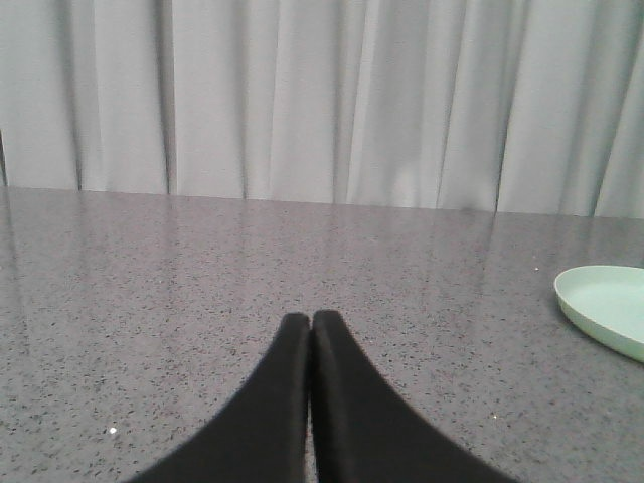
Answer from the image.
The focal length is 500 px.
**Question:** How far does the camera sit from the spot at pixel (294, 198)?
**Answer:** ~30 inches

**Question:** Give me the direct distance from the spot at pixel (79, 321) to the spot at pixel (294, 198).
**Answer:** ~17 inches

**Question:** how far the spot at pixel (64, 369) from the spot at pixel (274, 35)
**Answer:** ~21 inches

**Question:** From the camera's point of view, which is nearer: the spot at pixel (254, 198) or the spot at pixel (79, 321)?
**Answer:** The spot at pixel (79, 321)

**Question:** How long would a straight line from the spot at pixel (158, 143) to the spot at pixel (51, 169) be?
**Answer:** ~7 inches

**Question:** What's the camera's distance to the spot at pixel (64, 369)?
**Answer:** ~13 inches

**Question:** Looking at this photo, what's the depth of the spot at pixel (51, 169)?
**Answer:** ~30 inches

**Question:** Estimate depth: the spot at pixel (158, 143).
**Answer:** ~29 inches

